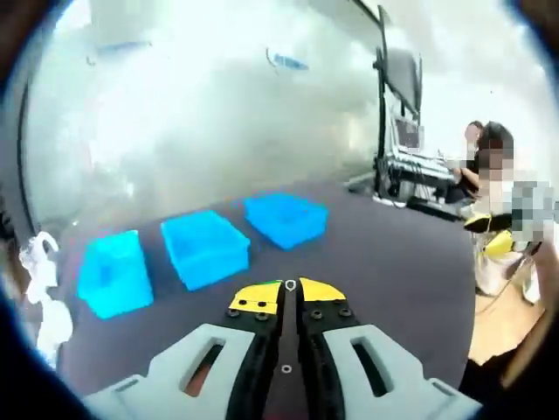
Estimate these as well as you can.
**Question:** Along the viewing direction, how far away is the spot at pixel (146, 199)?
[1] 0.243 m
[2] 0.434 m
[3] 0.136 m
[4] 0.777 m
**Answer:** [2] 0.434 m

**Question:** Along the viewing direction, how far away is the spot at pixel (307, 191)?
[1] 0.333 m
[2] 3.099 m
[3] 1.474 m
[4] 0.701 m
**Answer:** [4] 0.701 m

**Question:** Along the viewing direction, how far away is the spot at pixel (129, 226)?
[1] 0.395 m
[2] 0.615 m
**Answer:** [1] 0.395 m

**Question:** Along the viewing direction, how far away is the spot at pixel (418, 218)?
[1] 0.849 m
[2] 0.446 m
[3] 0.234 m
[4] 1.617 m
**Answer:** [2] 0.446 m

